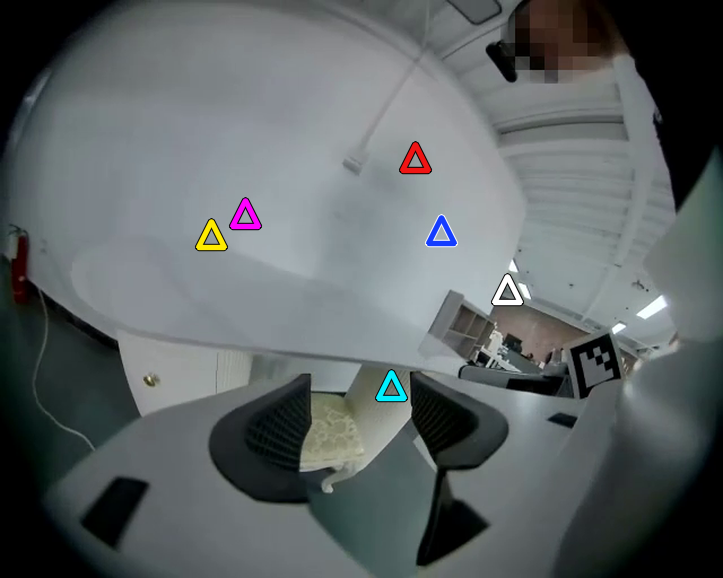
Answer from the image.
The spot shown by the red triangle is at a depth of seven hundred seventy-six millimetres.
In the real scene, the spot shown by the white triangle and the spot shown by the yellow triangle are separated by six thousand seven hundred forty-three millimetres, point to point.
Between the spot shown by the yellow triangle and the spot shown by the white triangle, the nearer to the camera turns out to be the spot shown by the yellow triangle.
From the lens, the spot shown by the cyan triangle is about five hundred twenty-seven millimetres away.
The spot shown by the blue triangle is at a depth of one thousand nine millimetres.
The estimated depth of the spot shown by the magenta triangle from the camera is five hundred seventy millimetres.
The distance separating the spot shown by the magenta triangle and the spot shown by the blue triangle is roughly one thousand sixty-eight millimetres.
